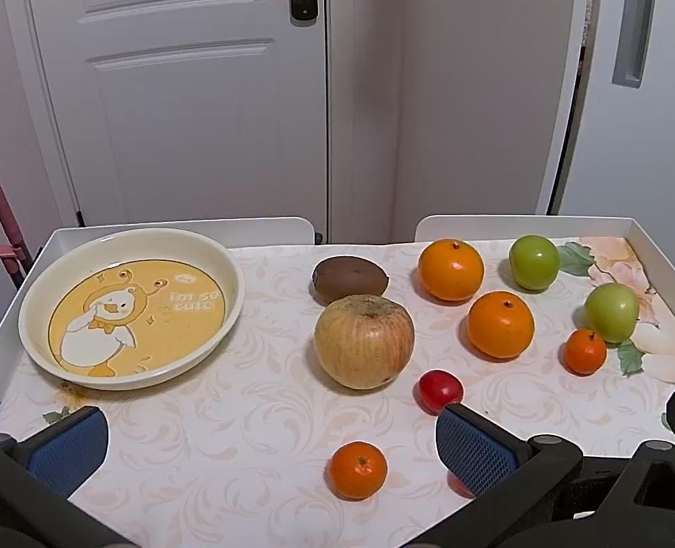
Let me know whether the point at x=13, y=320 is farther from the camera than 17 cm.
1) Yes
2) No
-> 1
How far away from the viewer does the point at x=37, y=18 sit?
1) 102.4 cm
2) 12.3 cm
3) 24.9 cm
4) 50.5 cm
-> 1
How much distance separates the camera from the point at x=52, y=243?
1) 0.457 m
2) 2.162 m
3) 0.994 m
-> 1
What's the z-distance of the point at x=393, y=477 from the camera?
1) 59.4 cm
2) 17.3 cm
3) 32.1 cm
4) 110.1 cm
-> 3
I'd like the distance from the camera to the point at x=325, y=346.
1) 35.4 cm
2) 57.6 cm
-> 1
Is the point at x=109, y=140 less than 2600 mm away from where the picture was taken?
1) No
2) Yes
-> 2
